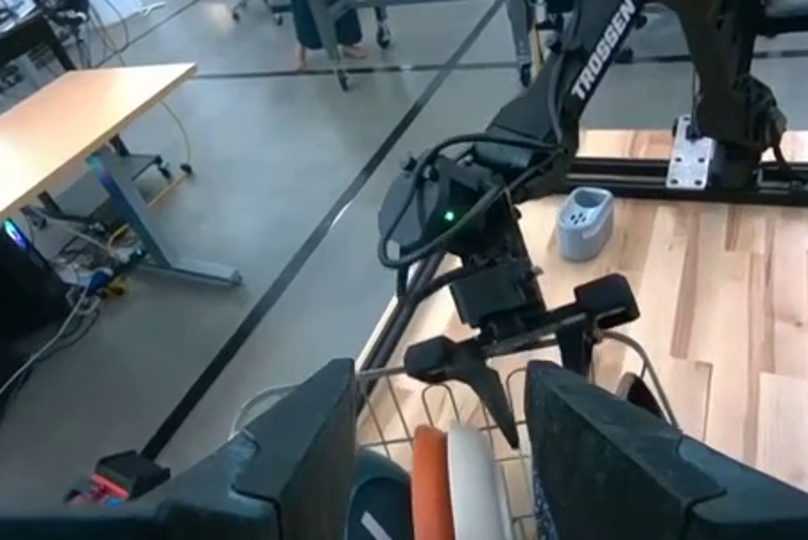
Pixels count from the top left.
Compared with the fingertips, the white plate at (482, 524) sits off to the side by 4.8 cm to the right.
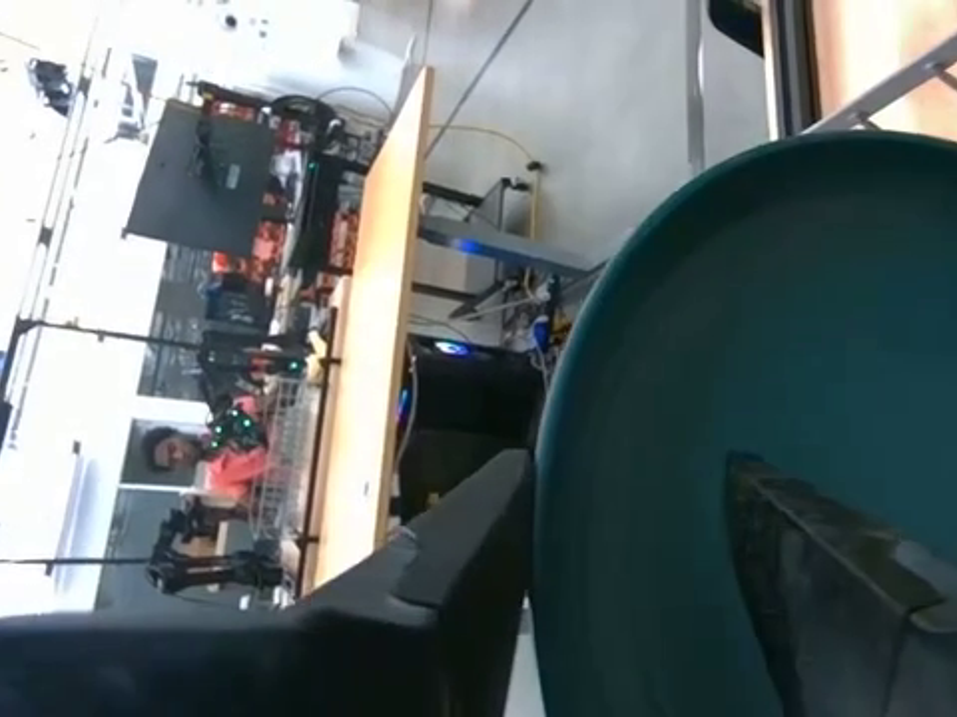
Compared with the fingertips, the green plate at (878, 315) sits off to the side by 5.5 cm to the right.
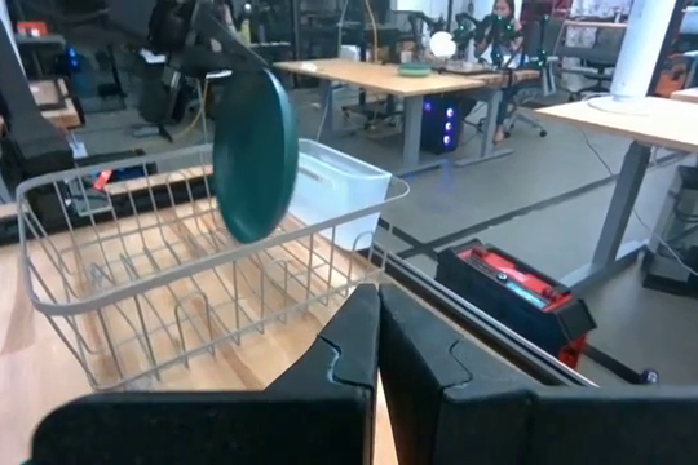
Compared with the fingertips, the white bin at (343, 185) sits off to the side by 1.7 cm to the left.
